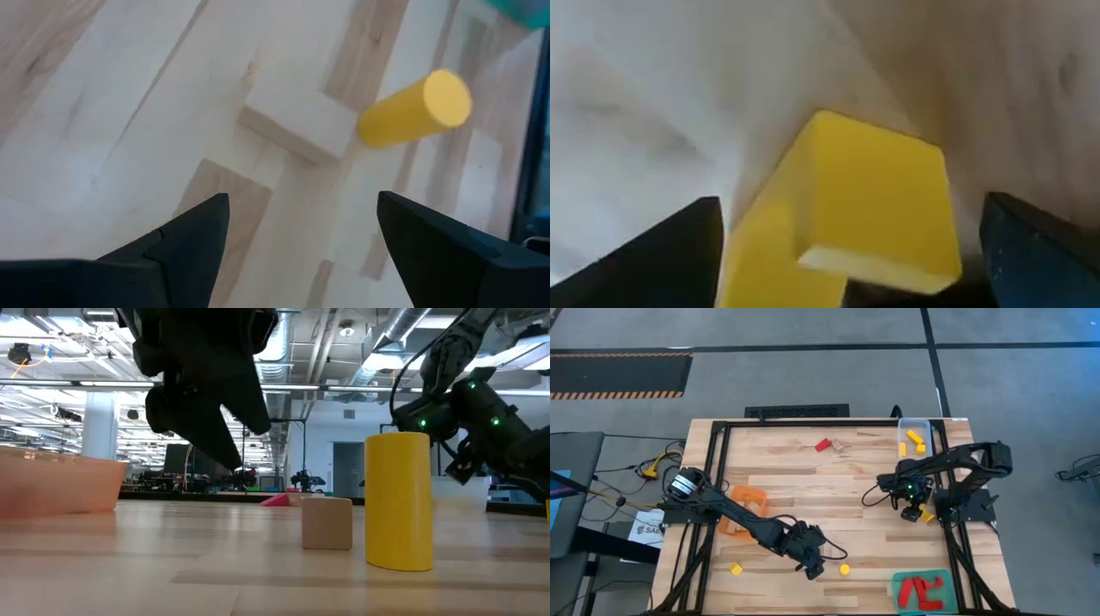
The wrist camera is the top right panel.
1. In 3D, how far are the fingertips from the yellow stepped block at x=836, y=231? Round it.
My estimate: 2 cm.
